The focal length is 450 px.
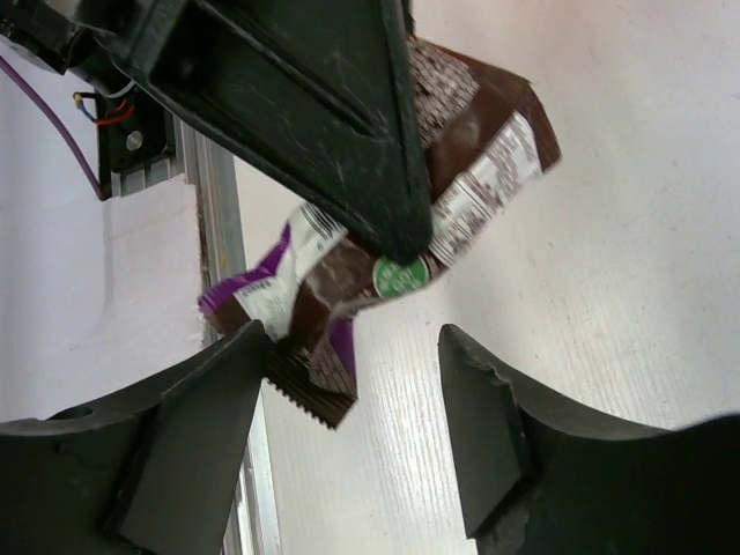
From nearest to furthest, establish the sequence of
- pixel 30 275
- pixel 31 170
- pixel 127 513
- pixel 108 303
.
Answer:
1. pixel 127 513
2. pixel 108 303
3. pixel 30 275
4. pixel 31 170

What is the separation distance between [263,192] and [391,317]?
0.153 metres

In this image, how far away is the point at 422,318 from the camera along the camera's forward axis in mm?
308

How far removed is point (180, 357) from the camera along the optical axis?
1.202 feet

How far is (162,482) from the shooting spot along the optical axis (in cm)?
7.8

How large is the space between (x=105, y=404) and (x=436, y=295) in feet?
0.801

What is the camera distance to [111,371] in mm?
392

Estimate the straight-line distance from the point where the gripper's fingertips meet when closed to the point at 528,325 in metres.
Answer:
0.171

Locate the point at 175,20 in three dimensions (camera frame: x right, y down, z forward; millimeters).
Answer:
(-43, -58, 98)

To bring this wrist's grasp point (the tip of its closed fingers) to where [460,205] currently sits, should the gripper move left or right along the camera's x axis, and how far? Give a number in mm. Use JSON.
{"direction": "right", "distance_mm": 30}

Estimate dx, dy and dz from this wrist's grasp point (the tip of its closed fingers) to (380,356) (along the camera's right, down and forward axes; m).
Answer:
(0.014, 0.033, 0.163)

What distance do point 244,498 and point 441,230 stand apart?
0.292 m

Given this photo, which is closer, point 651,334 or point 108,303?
point 651,334

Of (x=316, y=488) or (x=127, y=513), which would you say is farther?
(x=316, y=488)

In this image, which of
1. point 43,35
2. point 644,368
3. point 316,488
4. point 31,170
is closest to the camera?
point 644,368

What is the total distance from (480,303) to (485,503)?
21.1 centimetres

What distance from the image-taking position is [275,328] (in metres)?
0.139

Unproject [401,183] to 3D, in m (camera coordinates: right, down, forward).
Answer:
(0.008, -0.026, 0.116)

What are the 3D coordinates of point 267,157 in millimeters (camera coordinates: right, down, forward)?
(-26, -32, 114)

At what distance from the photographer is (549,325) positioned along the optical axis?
0.918ft

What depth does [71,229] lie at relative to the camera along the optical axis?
1.469 ft

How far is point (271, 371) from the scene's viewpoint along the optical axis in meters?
0.141

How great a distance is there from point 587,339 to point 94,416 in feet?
0.870

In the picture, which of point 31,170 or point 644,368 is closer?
point 644,368

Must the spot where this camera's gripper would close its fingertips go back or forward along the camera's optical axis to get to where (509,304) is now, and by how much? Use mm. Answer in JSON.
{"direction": "forward", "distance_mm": 141}

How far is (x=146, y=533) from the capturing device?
7.6 centimetres

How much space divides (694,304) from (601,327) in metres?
0.050
